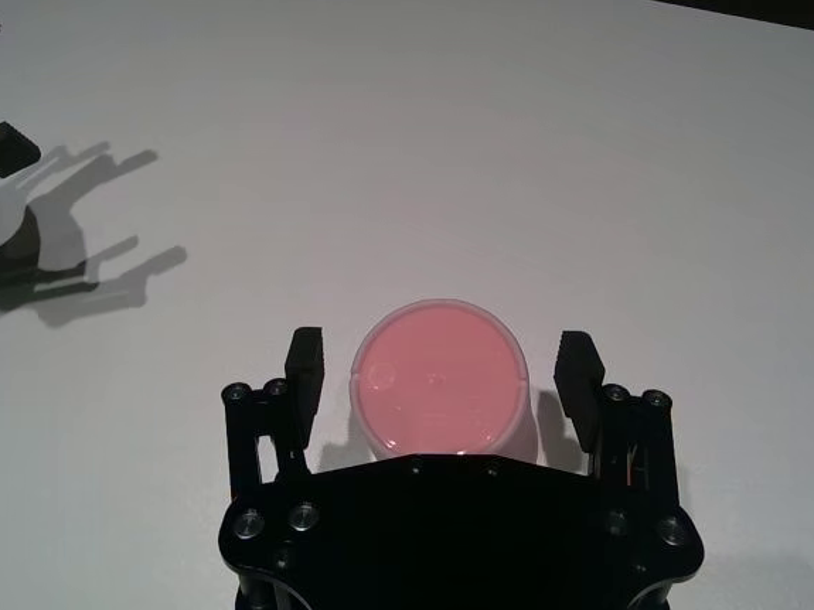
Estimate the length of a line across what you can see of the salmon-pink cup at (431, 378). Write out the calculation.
Real size ≈ 5.1 cm
Endpoints: (351, 377), (527, 380)
Apparent size = √((527 - 351)² + (380 - 377)²) = 176 px
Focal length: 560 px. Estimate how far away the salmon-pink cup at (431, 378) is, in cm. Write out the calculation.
Depth = focal length · real size / apparent size = 560 · 5.1 / 176 = 16.2 cm
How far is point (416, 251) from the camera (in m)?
0.281
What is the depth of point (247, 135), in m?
0.334
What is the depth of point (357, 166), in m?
0.311
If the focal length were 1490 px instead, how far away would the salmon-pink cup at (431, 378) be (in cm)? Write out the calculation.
Depth = focal length · real size / apparent size = 1490 · 5.1 / 176 = 43.2 cm
